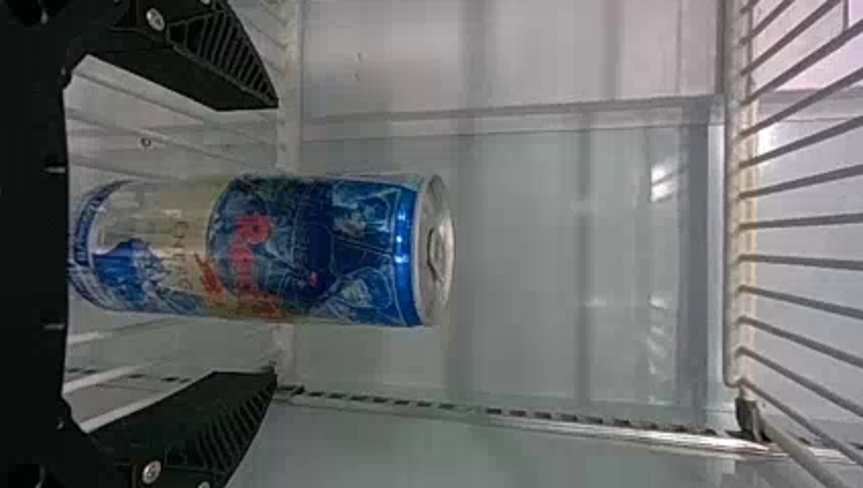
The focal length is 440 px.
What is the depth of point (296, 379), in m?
0.305
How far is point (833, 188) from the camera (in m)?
0.249
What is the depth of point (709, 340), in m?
0.263
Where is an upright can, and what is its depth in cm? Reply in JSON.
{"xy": [336, 251], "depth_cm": 12.9}
